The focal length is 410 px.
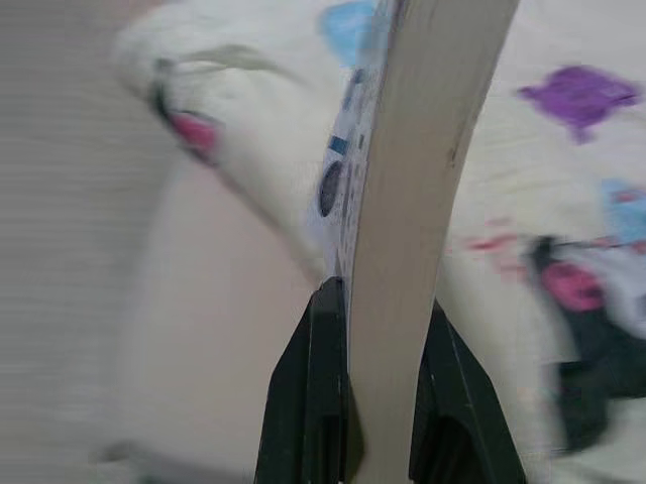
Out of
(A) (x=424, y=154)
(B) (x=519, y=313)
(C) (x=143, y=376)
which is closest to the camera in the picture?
(A) (x=424, y=154)

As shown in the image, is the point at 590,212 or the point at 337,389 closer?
the point at 337,389

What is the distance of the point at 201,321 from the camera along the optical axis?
37.5 cm

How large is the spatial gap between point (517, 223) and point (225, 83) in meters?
0.297

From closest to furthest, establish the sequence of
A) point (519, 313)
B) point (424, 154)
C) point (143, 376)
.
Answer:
point (424, 154) → point (519, 313) → point (143, 376)

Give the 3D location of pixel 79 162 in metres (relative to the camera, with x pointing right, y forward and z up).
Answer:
(-0.434, 0.723, 0.134)

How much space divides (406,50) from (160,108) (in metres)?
0.494

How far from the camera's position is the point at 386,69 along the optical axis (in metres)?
0.061

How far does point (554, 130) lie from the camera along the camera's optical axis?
0.400m

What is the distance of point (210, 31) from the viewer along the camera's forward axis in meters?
0.419

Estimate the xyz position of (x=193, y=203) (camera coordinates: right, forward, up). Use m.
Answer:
(-0.145, 0.455, 0.039)

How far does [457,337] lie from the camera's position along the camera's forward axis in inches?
3.08

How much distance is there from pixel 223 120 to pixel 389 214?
36.8cm

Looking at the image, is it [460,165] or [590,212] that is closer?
[460,165]

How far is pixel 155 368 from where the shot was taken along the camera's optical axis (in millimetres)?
358

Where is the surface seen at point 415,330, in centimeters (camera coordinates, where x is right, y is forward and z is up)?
(1.5, 6.7, -1.5)

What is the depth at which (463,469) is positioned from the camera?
0.063m

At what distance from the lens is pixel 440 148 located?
63 mm

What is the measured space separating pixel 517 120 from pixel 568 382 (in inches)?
10.12

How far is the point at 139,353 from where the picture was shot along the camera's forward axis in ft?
1.211

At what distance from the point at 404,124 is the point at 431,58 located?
0.010m

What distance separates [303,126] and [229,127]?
0.080m

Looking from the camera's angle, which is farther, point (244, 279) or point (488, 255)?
point (244, 279)
